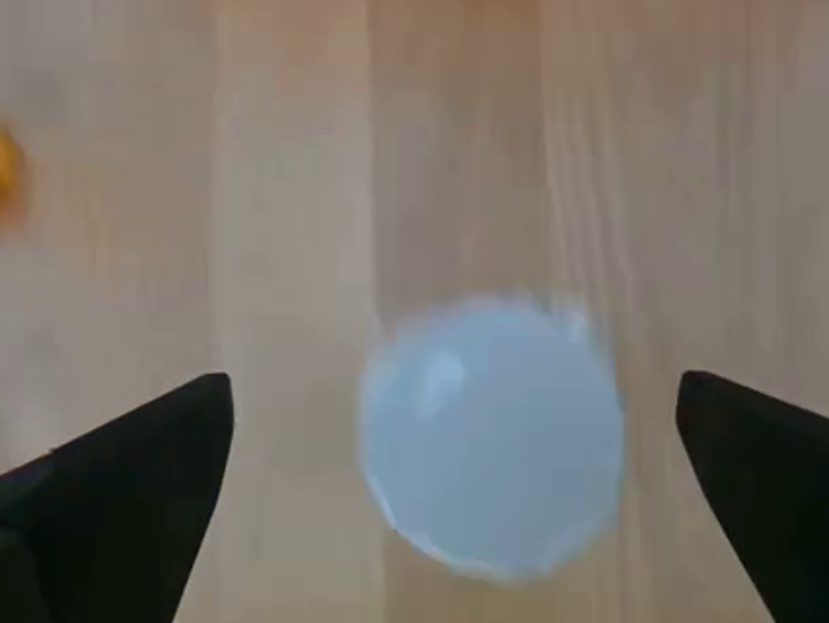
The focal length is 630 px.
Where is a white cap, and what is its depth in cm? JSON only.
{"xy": [493, 433], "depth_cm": 10.3}
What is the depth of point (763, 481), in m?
0.085
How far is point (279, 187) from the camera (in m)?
0.178
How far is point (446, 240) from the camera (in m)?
0.172
